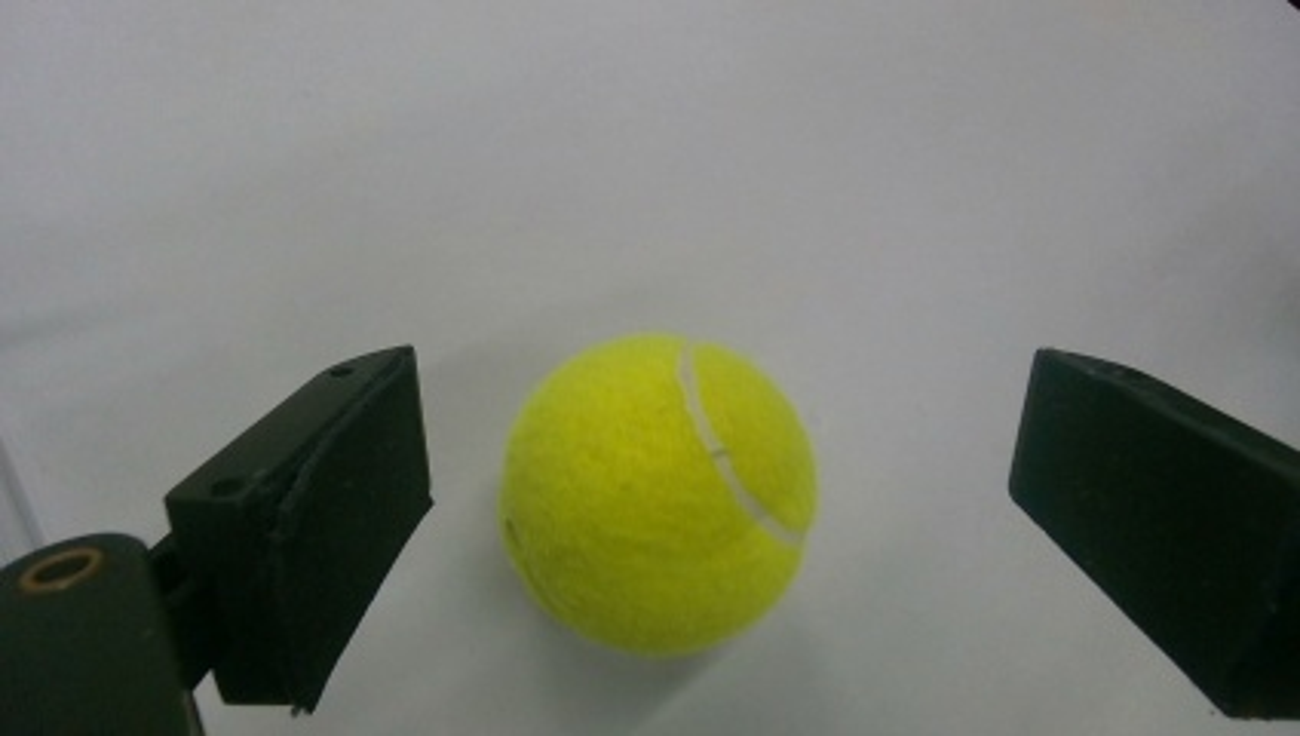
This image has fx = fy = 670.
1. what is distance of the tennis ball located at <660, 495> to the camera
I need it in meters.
0.114 meters or so.
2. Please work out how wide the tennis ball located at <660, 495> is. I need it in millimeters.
About 61 millimeters, judging by the image.
